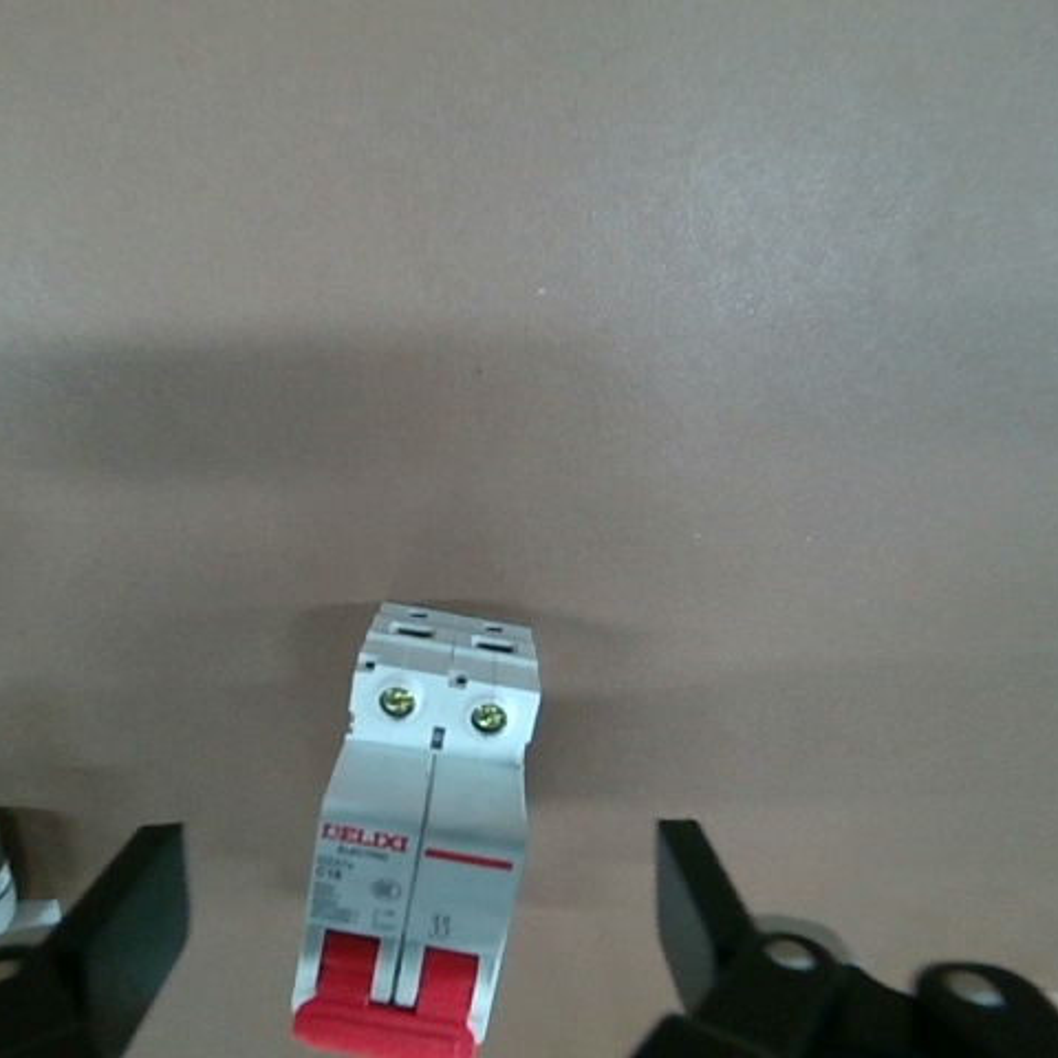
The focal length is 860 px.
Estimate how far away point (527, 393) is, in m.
0.191
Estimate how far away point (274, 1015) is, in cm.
23.4
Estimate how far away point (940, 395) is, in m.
0.189
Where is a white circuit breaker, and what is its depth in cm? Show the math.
Pixel: (419, 838)
Edges: (319, 819), (524, 853)
Span in pixels = √((524 - 319)² + (853 - 819)²) = 208 px
Physical span ≈ 3.6 cm
Distance from the camera = focal length · physical span / span in pixels = 860 · 3.6 / 208 = 14.9 cm
